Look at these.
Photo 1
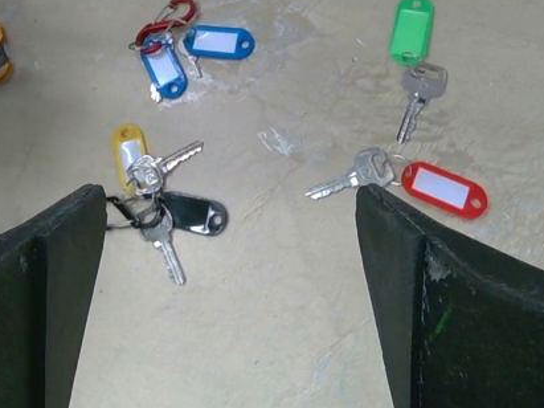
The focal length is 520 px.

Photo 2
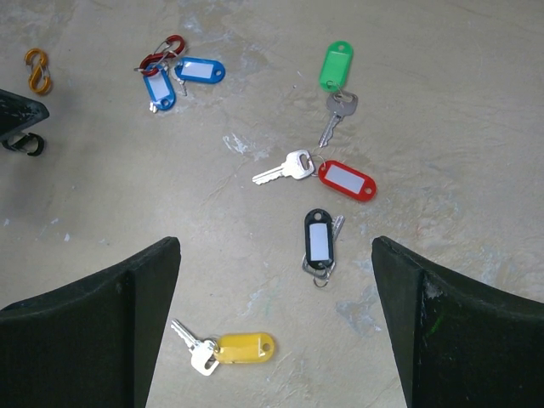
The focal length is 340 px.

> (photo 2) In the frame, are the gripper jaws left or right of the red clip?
Right.
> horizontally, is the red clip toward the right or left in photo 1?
Left.
